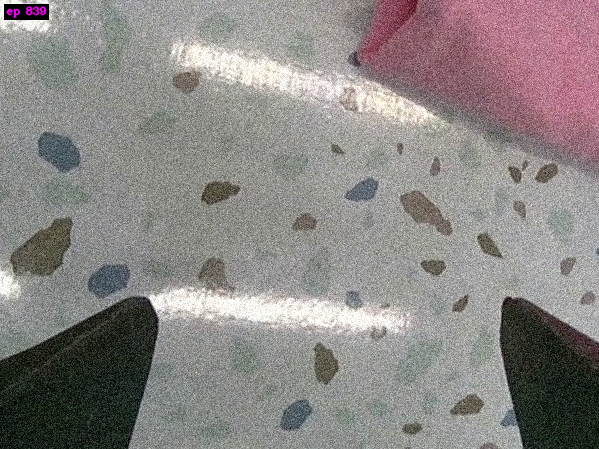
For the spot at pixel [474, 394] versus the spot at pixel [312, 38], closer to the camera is the spot at pixel [312, 38].
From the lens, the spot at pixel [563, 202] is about 29 centimetres away.
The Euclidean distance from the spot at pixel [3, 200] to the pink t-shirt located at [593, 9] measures 25 centimetres.
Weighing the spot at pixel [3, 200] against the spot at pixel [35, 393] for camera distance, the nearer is the spot at pixel [35, 393].
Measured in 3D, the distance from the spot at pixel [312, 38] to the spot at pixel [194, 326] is 13 centimetres.
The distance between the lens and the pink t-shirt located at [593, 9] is 24 centimetres.
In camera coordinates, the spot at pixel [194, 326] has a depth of 25 centimetres.
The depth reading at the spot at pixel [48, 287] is 23 centimetres.
